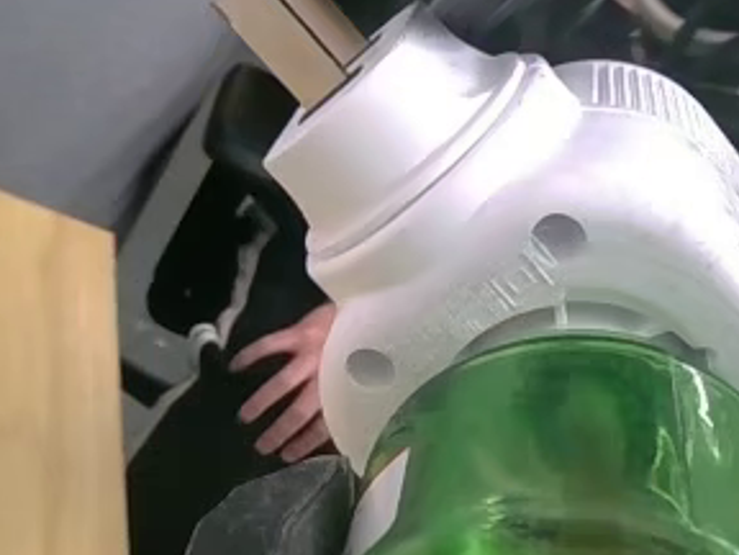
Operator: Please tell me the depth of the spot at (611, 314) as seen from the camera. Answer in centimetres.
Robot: approximately 10.2cm
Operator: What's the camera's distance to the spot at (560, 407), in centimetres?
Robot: approximately 8.7cm
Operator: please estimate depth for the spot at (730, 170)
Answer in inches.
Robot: approximately 4.4in
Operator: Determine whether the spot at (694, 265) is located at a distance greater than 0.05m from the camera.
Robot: yep
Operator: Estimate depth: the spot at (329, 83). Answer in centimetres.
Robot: approximately 12.0cm
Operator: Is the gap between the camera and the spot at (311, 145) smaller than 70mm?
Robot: nope
